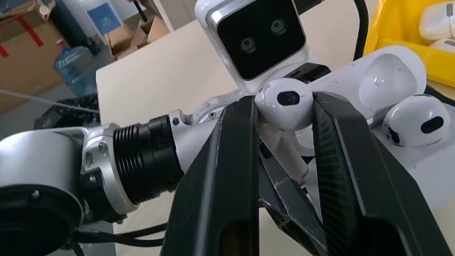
Q1. Can the hand, opened 1 cm, get around the earbud at (x=416, y=122)? Answer yes or no.
A1. No.

